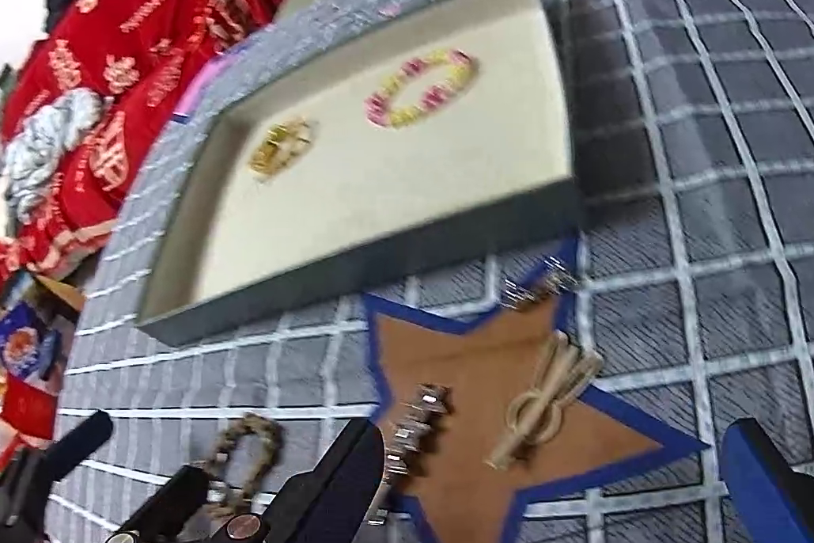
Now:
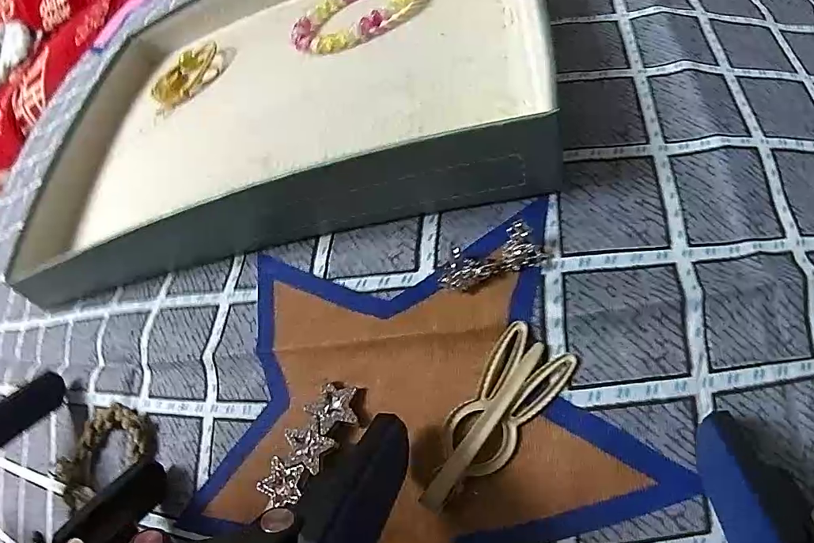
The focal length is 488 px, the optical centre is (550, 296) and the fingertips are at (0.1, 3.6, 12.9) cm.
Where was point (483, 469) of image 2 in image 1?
[536, 439]
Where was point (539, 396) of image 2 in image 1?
[576, 385]
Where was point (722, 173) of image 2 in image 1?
[717, 201]
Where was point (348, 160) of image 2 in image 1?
[428, 222]
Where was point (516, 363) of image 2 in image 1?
[558, 362]
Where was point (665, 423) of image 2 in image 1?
[669, 401]
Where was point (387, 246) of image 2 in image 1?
[460, 281]
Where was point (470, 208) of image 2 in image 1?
[521, 247]
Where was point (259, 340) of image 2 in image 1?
[368, 357]
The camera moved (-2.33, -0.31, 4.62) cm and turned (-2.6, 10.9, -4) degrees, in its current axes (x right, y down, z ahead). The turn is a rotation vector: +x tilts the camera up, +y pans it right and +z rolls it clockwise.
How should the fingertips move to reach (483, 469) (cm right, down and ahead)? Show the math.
In image 1: (536, 439)
Lens distortion: small
Corrected for the turn = (536, 439) rotated by (2.6, -10.9, 4) degrees = (433, 414)
Parallax in y = 414 - 469 = -55 px
Pixels from centre = 414 - 296 = 118 px
Depth = (focal length × move down - pixels from centre × move ahead) / parallax = (488 × (-0.31) - 118 × 4.62) / (-55) = (-151.28 - 545.16) / (-55) = -696.44 / (-55) = 12.7 cm
Right of the camera ≈ -1.8 cm
Down from the camera ≈ 4.7 cm
Offset = (right, down, depth) - fingertips = (-1.8, 4.7, 12.7) - (0.1, 3.6, 12.9) = (-1.9, 1.1, -0.2) cm
Between the fingers? yes
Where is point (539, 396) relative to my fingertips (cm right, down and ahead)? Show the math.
In image 1: (576, 385)
Lens distortion: small
Corrected for the turn = (576, 385) rotated by (2.6, -10.9, 4) degrees = (477, 361)
Parallax in x = 477 - 539 = -62 px
Pixels from centre = 477 - 550 = -73 px
Depth = (focal length × move right - pixels from centre × move ahead) / parallax = (488 × (-2.33) - (-73) × 4.62) / (-62) = (-1137.04 - (-337.26)) / (-62) = -799.78 / (-62) = 12.9 cm
Right of the camera = (x - centre x) × depth / focal length = (539 - 550) × 12.9 / 488 = -0.3 cm
Down from the camera = (y - centre y) × depth / focal length = (396 - 296) × 12.9 / 488 = 2.6 cm
Offset = (right, down, depth) - fingertips = (-0.3, 2.6, 12.9) - (0.1, 3.6, 12.9) = (-0.4, -1.0, 0.0) cm
Between the fingers? yes
